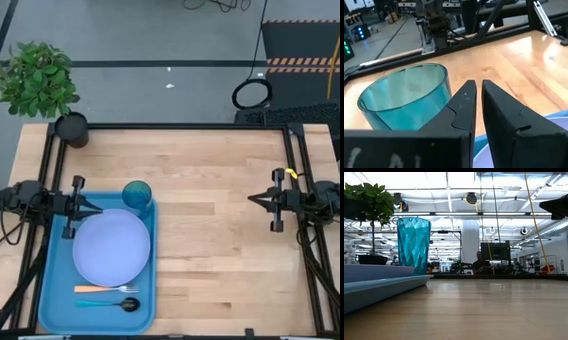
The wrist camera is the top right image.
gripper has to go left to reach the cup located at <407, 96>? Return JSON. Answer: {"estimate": true}
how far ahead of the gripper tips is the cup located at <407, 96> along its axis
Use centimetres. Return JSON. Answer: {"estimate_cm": 10.9}
